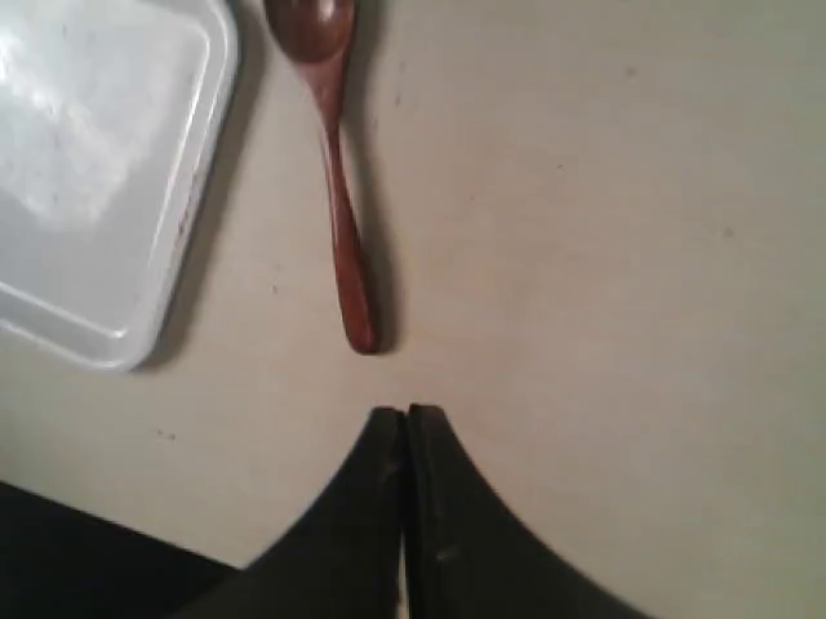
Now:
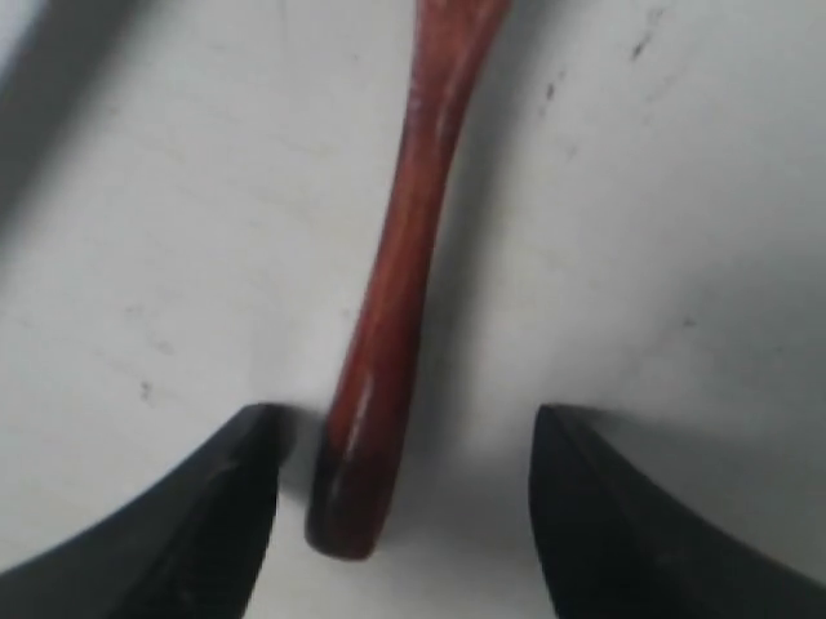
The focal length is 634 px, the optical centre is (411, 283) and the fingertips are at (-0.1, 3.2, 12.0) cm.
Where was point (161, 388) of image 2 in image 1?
[281, 287]
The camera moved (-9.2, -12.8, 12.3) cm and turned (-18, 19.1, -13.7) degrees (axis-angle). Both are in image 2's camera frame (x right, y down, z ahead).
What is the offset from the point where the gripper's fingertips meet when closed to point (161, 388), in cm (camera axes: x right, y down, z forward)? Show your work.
Same point in image 1: (281, 287)
Lens distortion: small
With the camera's turn undone = (281, 287) rotated by (18, -19.1, 13.7) degrees = (49, -1)
Disparity in y = -1 − 388 = -389 px
Pixels from centre = -1 − 283 = -284 px
Depth = (focal length × move down − pixels from centre × move ahead) / disparity = (634 × (-12.8) − (-284) × 12.3) / (-389) = (-8115.2 − (-3493.2)) / (-389) = -4622 / (-389) = 11.9 cm
Right of the camera = (x − centre x) × depth / focal length = (161 − 411) × 11.9 / 634 = -4.7 cm
Down from the camera = (y − centre y) × depth / focal length = (388 − 283) × 11.9 / 634 = 2.0 cm
From the fingertips = (right, down, depth) − fingertips = (-4.7, 2.0, 11.9) − (-0.1, 3.2, 12.0) = (-4.6, -1.2, -0.1) cm
Would closing now pinch that exact spot? maybe
